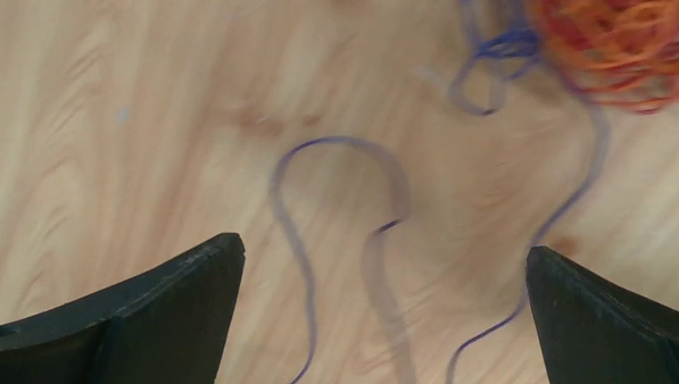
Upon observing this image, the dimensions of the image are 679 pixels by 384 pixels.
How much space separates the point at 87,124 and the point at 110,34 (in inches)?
2.15

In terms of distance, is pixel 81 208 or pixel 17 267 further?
pixel 17 267

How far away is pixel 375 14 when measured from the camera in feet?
0.764

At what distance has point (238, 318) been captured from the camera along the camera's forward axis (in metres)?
0.301

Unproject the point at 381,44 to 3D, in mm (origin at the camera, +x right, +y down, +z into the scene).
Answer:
(21, -71, 236)

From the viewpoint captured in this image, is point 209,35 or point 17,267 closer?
point 209,35

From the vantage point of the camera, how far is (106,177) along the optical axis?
0.989ft

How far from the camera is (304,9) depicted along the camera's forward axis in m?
0.242

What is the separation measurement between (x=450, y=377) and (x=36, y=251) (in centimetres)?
27.1

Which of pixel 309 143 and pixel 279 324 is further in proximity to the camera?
pixel 279 324

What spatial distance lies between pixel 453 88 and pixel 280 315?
0.534 ft

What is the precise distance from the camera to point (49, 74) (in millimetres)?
294

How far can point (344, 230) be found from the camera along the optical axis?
0.266 meters

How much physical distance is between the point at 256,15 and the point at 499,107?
0.129 metres

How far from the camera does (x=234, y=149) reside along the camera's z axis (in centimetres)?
27.2

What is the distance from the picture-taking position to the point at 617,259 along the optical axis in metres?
0.229

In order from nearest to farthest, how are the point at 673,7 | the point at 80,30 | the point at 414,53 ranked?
1. the point at 673,7
2. the point at 414,53
3. the point at 80,30

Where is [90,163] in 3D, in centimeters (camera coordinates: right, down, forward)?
(-14.6, -1.7, 30.2)

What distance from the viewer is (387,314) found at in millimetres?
272

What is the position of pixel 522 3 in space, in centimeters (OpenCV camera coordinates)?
(8.1, -8.4, 21.1)

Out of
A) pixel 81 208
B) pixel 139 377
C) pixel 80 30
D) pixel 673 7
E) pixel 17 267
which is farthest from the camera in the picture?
pixel 17 267

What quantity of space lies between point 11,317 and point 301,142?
250 millimetres

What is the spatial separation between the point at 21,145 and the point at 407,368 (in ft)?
0.874
